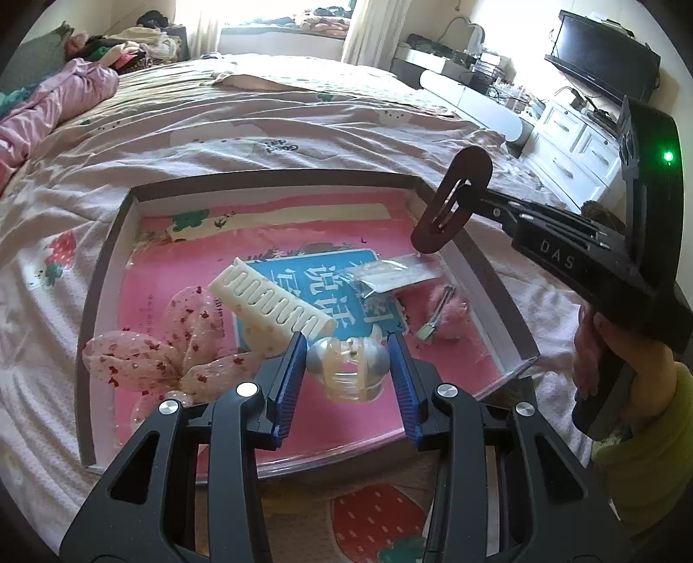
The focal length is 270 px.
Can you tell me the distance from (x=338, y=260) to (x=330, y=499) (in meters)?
0.174

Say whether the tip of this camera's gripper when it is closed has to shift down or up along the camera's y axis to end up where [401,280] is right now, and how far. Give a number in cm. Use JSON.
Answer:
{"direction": "up", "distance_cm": 3.2}

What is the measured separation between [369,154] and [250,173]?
19.6 centimetres

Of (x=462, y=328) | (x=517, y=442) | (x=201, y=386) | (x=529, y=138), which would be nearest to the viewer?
(x=517, y=442)

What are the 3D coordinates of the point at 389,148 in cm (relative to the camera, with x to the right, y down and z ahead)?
(7.0, -20.4, 38.8)

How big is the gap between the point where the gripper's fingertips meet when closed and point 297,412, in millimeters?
52

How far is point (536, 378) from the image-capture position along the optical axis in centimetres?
18.1

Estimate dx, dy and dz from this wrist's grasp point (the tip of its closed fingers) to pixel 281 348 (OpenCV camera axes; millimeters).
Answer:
(-33, 2, 1)

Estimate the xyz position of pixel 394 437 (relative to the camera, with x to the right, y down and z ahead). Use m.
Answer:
(0.024, 0.078, 0.111)

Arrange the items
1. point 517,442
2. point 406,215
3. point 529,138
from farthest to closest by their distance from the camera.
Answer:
1. point 529,138
2. point 406,215
3. point 517,442

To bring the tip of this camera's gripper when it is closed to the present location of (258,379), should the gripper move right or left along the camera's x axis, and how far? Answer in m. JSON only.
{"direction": "left", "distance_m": 0.031}

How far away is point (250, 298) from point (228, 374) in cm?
4.3

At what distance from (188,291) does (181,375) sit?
5.5 cm

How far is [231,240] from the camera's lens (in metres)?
0.207

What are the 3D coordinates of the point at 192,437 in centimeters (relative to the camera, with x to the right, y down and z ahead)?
(-4.8, 5.0, 6.2)

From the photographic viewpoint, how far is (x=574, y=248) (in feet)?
0.267

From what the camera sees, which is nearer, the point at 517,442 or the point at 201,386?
the point at 517,442

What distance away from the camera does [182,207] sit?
8.22 inches

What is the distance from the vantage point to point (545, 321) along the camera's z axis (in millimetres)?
223

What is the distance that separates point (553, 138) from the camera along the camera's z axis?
3.016 feet

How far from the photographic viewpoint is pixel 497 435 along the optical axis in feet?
0.197

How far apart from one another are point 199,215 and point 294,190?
9.4 cm

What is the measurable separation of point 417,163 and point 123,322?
41.8 centimetres

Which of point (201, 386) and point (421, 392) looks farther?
point (201, 386)

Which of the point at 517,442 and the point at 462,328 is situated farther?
the point at 462,328

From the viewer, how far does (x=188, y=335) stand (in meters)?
0.131

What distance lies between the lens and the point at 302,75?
28.30 inches
